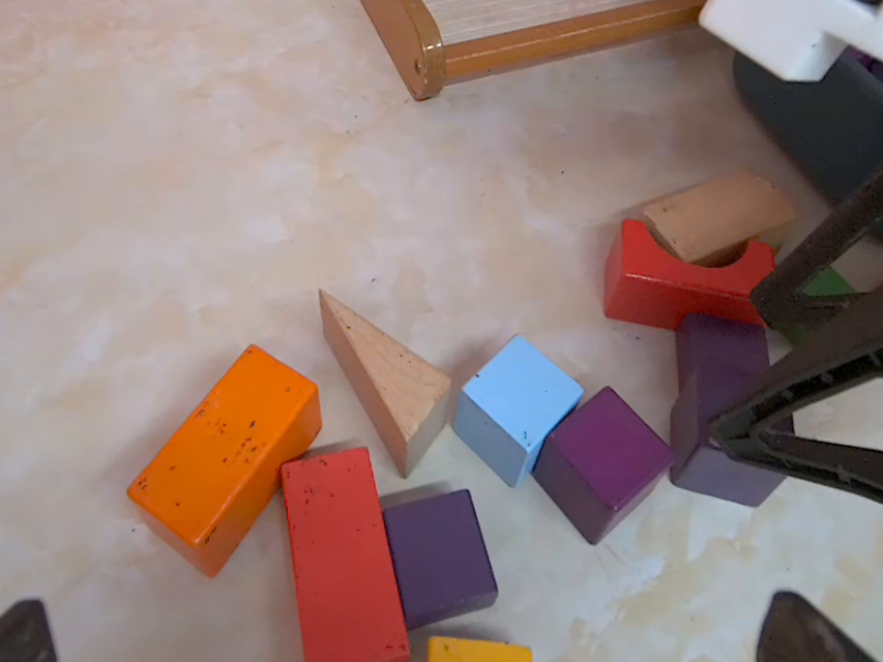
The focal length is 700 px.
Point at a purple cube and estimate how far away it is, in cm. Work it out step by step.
Pixel: (437, 558)
Edge pixels: (393, 569), (484, 545)
Size in the image = √((484 - 393)² + (569 - 545)²) = 94 px
Physical size ≈ 2.9 cm
Distance from the camera = focal length × physical size / size in the image = 700 × 2.9 / 94 = 21.6 cm
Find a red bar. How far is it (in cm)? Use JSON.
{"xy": [342, 567], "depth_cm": 20.8}
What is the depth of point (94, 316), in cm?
28.2
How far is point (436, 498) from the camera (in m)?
0.222
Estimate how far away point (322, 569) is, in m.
0.208
